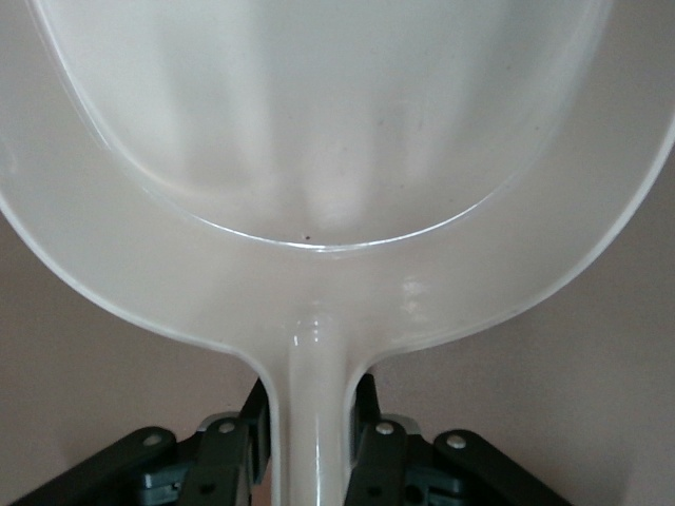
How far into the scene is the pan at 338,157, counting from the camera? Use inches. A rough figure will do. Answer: around 7 inches
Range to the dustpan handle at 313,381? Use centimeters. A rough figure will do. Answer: around 14 centimeters
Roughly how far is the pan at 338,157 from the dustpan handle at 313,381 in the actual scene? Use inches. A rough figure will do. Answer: around 3 inches
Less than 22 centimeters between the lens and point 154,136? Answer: yep
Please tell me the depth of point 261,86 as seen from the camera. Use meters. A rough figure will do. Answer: around 0.16 meters
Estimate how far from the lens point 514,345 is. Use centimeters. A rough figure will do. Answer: around 20 centimeters
